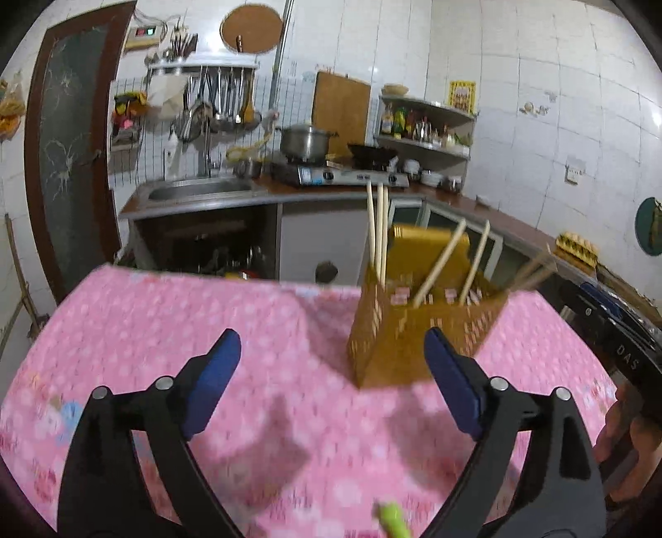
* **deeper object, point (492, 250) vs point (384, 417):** Point (492, 250).
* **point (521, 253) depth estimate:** 39 in.
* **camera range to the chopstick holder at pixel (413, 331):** 9 in.
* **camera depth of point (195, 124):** 37 in.
